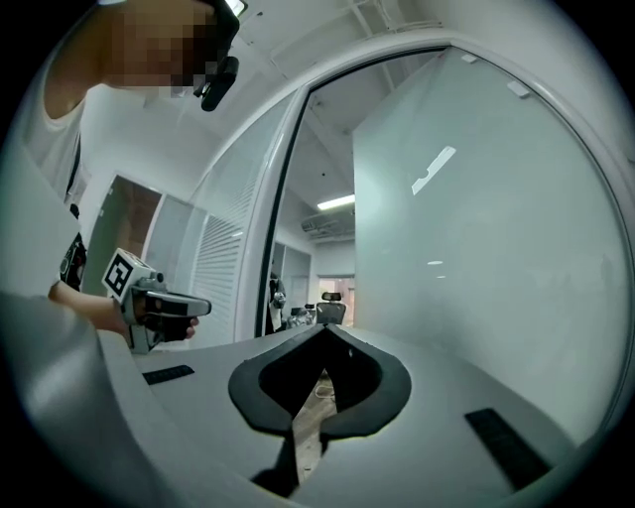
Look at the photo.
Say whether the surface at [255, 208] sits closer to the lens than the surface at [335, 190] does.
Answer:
Yes.
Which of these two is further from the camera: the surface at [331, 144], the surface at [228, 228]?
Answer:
The surface at [331, 144].
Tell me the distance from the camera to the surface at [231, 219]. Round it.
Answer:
51 centimetres.
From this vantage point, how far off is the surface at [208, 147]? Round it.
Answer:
183 centimetres.
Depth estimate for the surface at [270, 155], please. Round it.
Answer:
47 centimetres.
